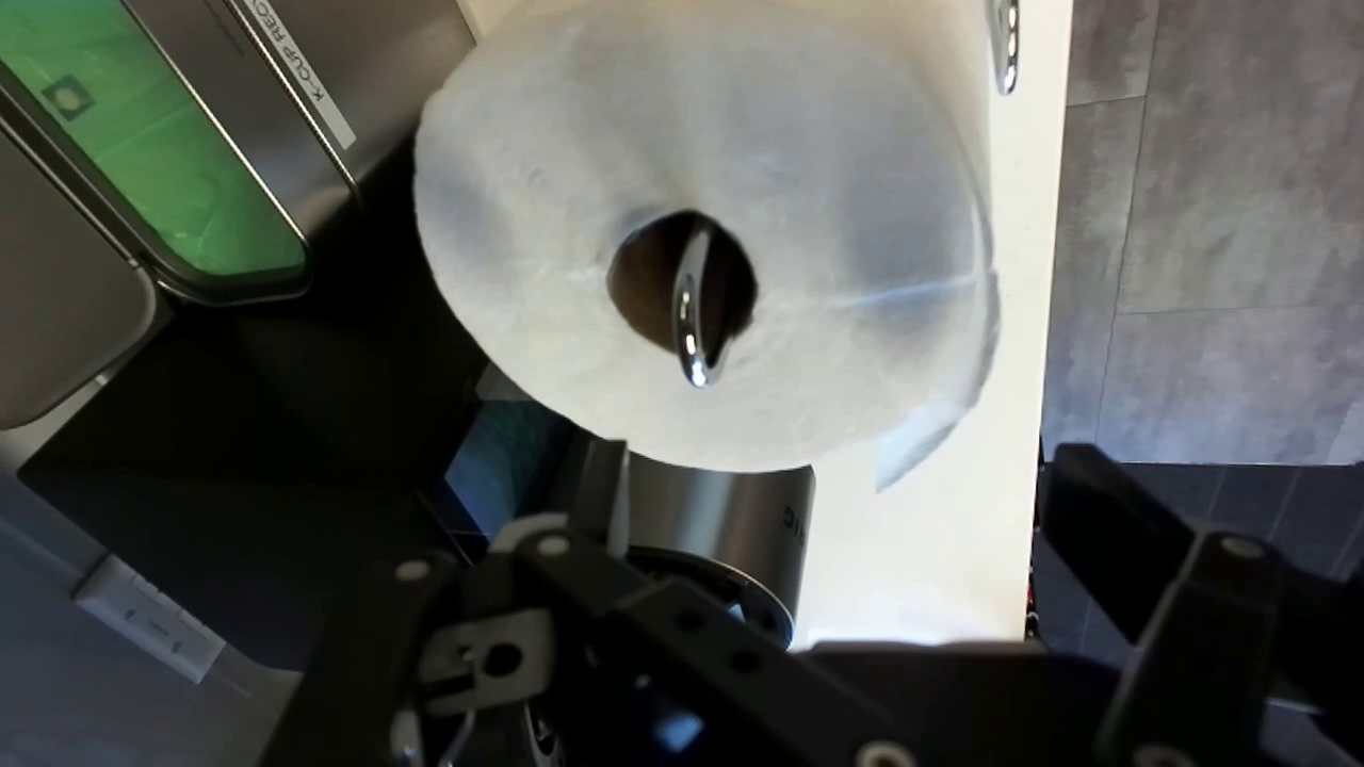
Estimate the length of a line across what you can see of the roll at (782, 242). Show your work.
Actual span: about 14.2 cm
Opposite edges: (423, 242), (990, 242)
Span in pixels = 990 - 423 = 567 px
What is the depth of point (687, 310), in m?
0.17
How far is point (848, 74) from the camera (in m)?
0.15
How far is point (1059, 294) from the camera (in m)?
1.60
